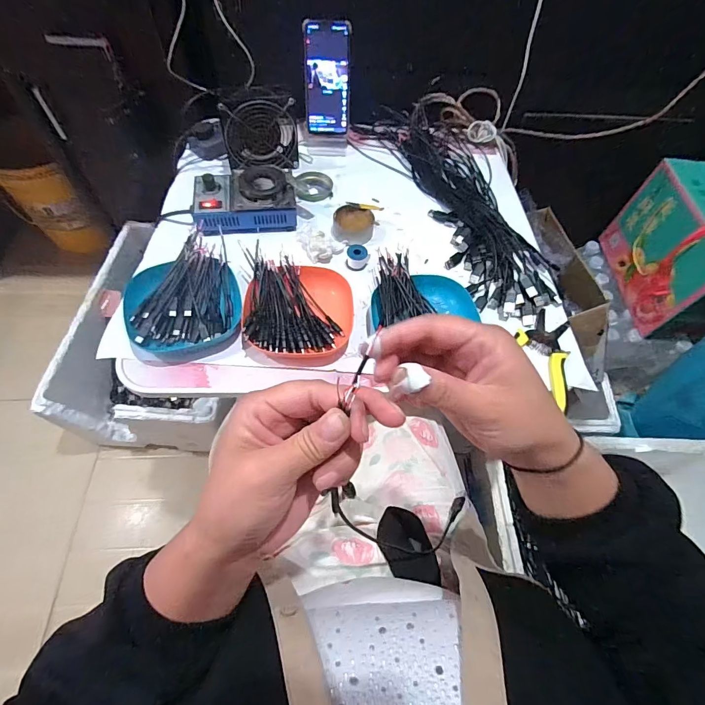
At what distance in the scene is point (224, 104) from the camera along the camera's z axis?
56.1 centimetres

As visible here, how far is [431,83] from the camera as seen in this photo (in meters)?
0.726

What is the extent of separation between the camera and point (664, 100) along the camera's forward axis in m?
0.710

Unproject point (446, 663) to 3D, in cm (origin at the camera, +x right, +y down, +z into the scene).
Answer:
(5.7, 18.8, 23.0)

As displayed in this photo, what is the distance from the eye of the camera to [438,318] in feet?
0.766

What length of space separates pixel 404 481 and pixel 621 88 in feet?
2.685

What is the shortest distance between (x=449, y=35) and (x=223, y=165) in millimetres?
464

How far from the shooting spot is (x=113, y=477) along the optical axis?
89.2 centimetres

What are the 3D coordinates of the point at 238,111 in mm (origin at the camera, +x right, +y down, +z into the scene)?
(-172, -365, 576)

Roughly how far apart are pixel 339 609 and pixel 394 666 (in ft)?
0.185

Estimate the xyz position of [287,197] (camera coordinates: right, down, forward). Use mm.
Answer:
(-99, -234, 576)

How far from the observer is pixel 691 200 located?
0.777 m

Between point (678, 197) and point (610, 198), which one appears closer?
point (678, 197)

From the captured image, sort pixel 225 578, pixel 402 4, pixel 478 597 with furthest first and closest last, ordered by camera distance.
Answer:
1. pixel 402 4
2. pixel 478 597
3. pixel 225 578

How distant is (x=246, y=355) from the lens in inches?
18.73

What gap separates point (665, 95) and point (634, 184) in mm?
221

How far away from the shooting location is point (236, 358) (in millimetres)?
472

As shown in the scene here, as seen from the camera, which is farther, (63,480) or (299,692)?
(63,480)

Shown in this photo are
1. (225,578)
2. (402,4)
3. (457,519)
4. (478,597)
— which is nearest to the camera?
(225,578)

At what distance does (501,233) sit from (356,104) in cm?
41.2

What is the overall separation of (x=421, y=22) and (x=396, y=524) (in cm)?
81.2

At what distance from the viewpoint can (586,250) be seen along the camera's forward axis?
1.025 m

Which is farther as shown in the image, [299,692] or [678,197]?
[678,197]
